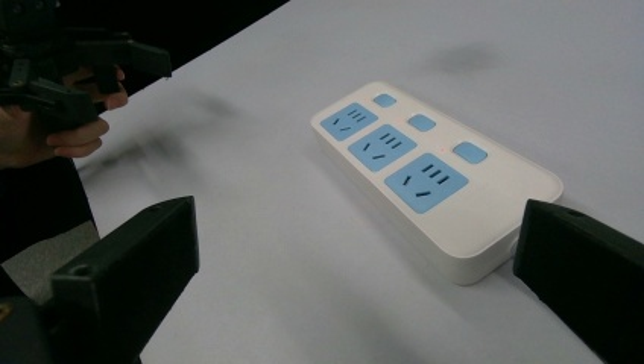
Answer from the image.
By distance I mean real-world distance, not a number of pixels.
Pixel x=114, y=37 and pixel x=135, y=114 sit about 170 millimeters from each other.
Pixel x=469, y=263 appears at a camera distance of 150 millimeters.
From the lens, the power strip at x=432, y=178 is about 183 millimeters away.
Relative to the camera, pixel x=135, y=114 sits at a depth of 471 millimeters.
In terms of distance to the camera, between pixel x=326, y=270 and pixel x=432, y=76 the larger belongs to pixel x=432, y=76.
